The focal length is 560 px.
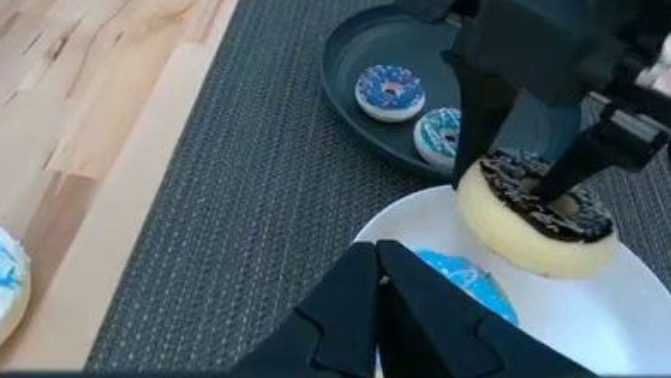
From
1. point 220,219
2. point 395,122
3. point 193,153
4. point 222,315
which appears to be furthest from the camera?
point 395,122

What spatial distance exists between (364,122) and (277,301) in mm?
146

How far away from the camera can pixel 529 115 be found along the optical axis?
419 millimetres

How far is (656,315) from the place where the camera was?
30.8 cm

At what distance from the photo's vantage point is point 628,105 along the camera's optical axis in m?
0.24

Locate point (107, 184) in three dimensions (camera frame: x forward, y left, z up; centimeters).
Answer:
(33.4, 13.8, 0.3)

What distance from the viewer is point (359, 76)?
16.48 inches

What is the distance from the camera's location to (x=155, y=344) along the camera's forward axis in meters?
0.28

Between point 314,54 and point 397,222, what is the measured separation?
185mm

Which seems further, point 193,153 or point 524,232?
point 193,153

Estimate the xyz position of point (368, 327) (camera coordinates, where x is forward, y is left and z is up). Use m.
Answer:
(0.071, -0.004, -0.018)

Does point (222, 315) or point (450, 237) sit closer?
point (222, 315)

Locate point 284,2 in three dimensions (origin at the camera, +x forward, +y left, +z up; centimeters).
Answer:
(48.9, 4.6, 16.5)

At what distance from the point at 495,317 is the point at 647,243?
34.6 cm

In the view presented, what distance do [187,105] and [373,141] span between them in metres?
0.14

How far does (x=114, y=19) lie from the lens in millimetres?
438

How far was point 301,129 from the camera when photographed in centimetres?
38.8

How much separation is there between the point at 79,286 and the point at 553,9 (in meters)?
0.26

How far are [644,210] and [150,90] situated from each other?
1.168 ft

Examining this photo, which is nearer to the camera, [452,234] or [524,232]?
[524,232]

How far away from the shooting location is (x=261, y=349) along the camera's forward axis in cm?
6.6

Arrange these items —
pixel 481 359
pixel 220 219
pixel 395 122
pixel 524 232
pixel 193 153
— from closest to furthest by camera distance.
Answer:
pixel 481 359
pixel 524 232
pixel 220 219
pixel 193 153
pixel 395 122

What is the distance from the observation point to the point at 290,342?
67 mm
